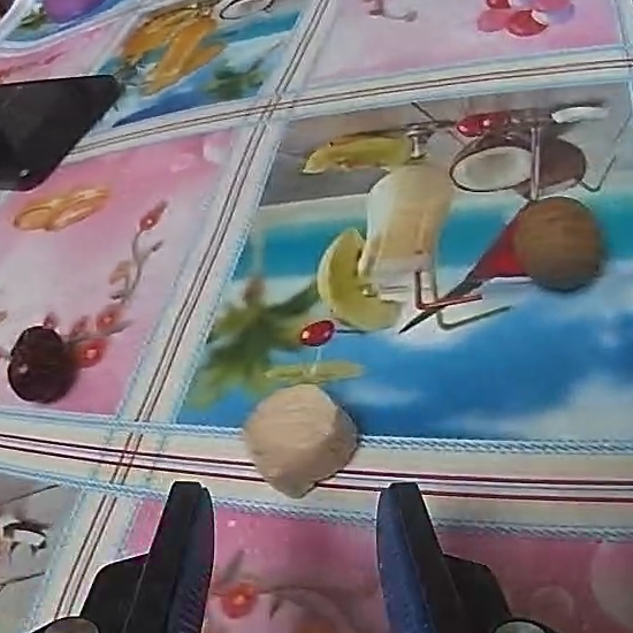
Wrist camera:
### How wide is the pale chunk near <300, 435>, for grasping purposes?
Somewhere near 0.024 metres.

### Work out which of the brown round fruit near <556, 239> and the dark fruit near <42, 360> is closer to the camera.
Pretty sure it's the brown round fruit.

